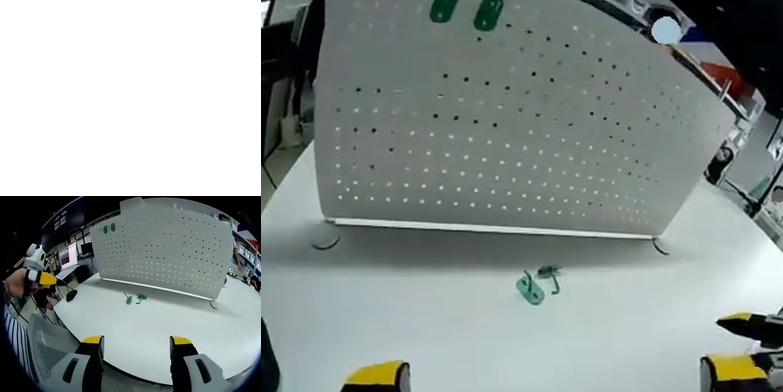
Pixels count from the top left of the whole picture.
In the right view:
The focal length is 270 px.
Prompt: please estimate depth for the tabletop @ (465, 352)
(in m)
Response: It's roughly 0.256 m from the lens.

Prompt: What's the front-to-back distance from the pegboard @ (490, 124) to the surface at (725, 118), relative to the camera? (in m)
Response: Around 0.087 m deeper.

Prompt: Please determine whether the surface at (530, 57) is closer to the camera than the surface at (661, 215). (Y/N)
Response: Y

